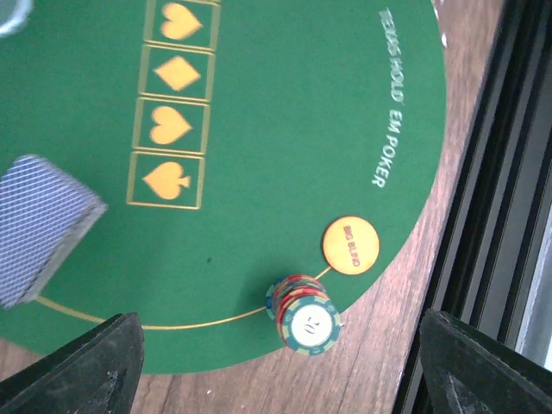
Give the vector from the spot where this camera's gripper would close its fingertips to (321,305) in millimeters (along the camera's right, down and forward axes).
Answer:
(27, 29, 130)

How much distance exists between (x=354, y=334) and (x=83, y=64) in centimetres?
31.6

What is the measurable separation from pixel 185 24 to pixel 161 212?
161mm

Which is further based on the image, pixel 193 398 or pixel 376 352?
pixel 376 352

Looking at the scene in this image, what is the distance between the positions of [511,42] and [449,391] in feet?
1.24

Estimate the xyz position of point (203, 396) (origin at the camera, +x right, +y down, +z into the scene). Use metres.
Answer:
(-0.060, 0.148, 0.266)

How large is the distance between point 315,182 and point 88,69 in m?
0.21

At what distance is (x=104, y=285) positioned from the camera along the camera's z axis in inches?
10.28

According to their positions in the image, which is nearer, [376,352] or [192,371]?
[192,371]

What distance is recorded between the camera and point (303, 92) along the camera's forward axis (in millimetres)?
293

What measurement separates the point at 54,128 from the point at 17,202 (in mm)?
70

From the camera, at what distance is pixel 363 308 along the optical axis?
0.29m

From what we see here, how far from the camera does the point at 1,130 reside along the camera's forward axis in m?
0.26

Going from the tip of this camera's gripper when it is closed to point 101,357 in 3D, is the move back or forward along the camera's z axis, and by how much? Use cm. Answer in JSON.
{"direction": "back", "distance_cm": 2.2}

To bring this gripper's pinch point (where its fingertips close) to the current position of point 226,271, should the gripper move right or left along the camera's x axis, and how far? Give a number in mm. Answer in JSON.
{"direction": "left", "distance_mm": 44}

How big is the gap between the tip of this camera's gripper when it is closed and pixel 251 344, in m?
0.19

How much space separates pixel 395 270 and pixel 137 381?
0.25 m

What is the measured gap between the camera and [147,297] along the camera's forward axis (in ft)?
0.87

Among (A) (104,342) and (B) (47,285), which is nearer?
(A) (104,342)

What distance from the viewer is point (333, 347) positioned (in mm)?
281

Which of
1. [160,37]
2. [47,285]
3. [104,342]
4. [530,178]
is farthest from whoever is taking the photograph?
[530,178]

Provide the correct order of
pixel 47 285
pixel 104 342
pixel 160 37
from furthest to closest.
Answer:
pixel 160 37, pixel 47 285, pixel 104 342

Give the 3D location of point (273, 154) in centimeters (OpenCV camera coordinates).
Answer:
(-0.5, -4.7, 28.6)

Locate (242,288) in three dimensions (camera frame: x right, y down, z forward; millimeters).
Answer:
(-30, 63, 274)

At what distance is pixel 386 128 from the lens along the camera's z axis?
301mm

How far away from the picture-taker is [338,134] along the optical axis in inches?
11.59

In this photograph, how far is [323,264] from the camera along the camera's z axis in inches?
11.18
